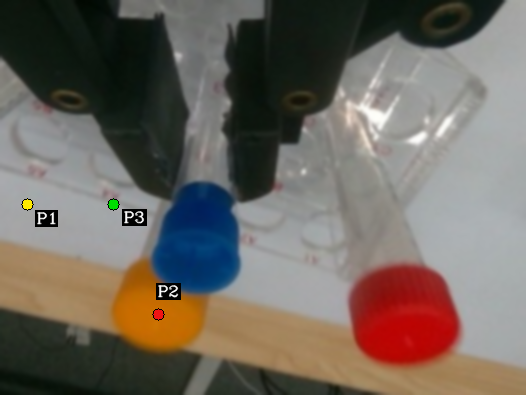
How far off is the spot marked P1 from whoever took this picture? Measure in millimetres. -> around 230 mm
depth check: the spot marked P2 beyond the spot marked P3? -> no
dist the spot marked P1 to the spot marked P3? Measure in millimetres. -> around 51 mm
